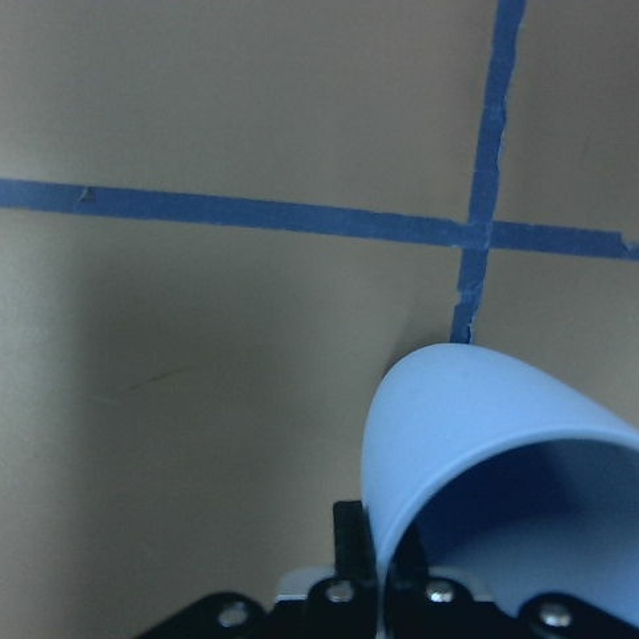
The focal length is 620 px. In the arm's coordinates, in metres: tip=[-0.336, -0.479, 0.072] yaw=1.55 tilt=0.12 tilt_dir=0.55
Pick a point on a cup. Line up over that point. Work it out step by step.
Cup: pixel (529, 491)
Where the gripper would land: (341, 432)
Gap right in the picture ≈ 0.061 m
Gap up in the picture ≈ -0.012 m
Picture right, in the arm's axes = (cos(yaw), sin(yaw)) = (cos(1.55), sin(1.55)) = (0.021, 1.000)
Picture up, in the arm's axes = (-sin(yaw), cos(yaw)) = (-1.000, 0.021)
Move = gap right × picture right + gap up × picture up = 0.061 × (0.021, 1.000) + (-0.012) × (-1.000, 0.021) = (0.013, 0.061) m
New position = tip + move = (-0.336, -0.479) + (0.013, 0.061) = (-0.323, -0.418) m
Distance to move = √(0.013² + 0.061²) = 0.062 m
Lined up already (within 0.02 m)? 0.062 ≥ 0.02, so no
